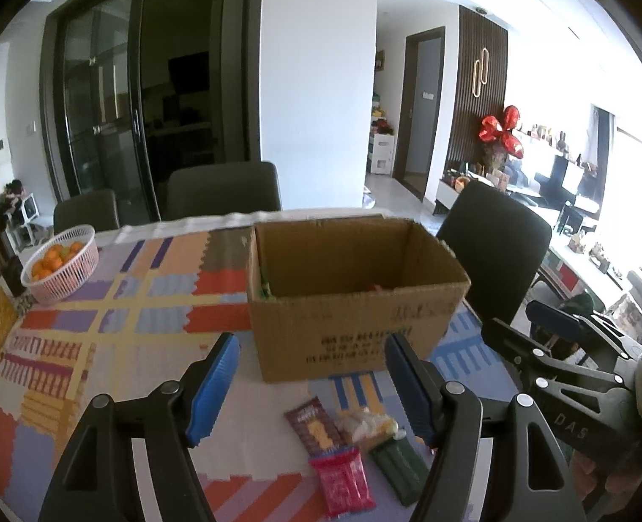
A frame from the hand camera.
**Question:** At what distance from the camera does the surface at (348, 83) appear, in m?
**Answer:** 1.13 metres

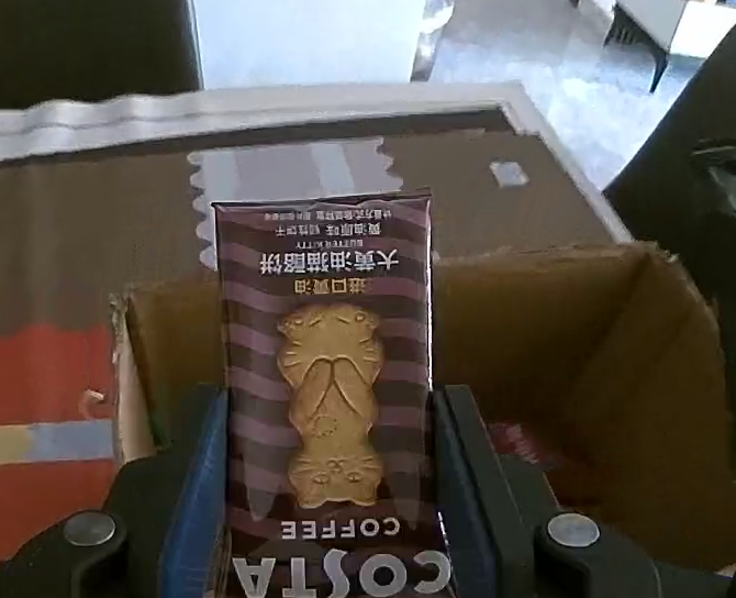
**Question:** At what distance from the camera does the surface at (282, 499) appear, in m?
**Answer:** 0.12 metres

